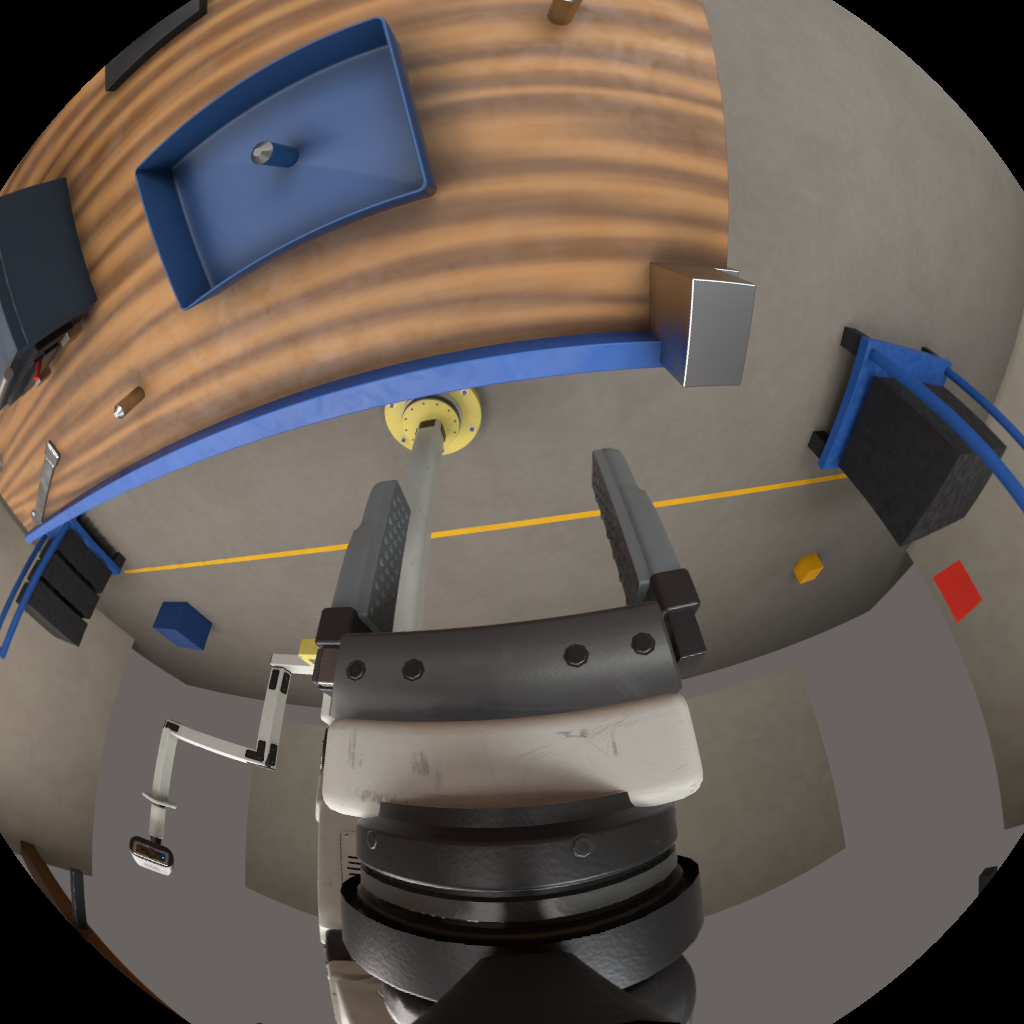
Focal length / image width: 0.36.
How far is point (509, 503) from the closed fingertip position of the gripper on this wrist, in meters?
1.550

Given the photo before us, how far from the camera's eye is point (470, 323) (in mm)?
322

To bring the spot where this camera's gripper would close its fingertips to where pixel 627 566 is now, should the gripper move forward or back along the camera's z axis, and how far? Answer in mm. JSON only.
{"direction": "back", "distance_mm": 39}

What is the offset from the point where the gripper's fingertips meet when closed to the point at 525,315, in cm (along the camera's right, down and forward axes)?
(1.9, -18.0, 18.9)

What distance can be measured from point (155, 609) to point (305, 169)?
14.606 ft

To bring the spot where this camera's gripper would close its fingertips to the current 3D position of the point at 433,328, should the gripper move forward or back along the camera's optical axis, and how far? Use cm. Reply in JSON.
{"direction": "forward", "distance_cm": 19.2}

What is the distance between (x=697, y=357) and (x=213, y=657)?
208.96 inches

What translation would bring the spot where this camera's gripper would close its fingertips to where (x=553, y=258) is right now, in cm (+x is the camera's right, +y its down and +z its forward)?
(4.4, -22.3, 14.8)

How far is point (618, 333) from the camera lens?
1.074 feet

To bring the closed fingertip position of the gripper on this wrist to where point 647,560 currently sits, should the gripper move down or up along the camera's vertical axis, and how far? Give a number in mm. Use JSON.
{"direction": "down", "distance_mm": 23}

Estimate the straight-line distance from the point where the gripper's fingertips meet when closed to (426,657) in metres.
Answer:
0.076

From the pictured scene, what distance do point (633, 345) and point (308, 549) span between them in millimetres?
2013

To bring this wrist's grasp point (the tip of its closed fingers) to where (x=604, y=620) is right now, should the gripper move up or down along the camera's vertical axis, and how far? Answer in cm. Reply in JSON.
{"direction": "down", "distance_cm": 3.2}

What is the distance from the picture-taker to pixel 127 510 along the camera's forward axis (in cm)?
148.4

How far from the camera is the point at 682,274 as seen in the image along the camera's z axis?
0.746 ft

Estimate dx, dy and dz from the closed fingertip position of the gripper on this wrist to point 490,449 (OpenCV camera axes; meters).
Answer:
(-0.081, -0.242, 1.327)

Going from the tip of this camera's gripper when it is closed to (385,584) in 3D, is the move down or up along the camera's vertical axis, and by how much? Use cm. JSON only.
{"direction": "down", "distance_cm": 3.3}

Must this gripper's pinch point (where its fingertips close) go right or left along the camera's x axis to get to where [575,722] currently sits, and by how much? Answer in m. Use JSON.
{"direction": "right", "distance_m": 0.016}

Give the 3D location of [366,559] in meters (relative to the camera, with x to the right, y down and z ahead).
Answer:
(-0.042, 0.014, 0.100)

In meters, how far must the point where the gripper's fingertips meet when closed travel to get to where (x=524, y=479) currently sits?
1.459
